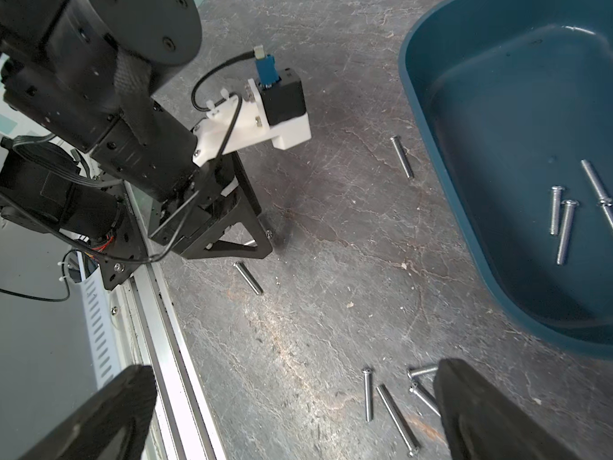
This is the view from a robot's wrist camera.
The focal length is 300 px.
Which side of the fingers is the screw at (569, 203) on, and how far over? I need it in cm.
right: 19.1
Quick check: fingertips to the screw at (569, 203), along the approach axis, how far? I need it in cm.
13.2
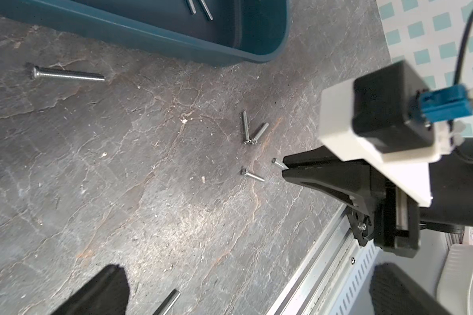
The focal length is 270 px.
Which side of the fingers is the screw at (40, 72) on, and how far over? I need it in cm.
left: 13.2
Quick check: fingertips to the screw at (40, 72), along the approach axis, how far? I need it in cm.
10.8
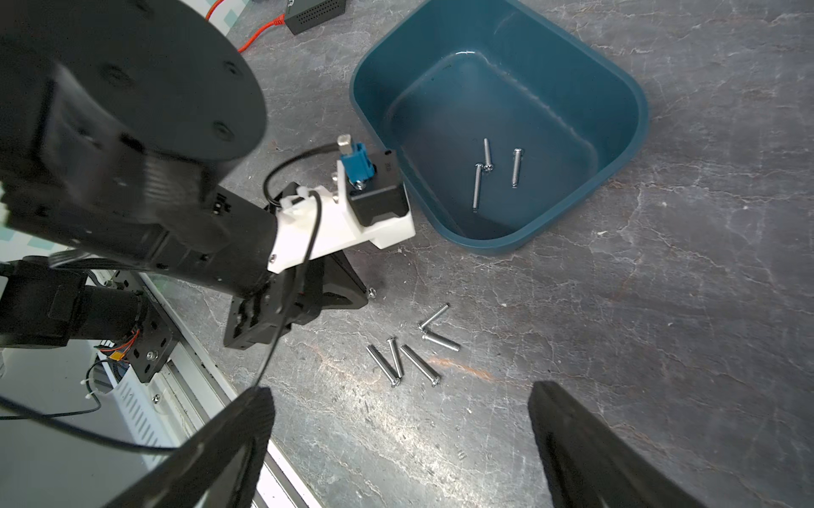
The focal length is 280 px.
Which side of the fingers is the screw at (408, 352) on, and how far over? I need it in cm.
right: 0.5
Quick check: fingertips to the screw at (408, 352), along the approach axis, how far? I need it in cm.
12.9
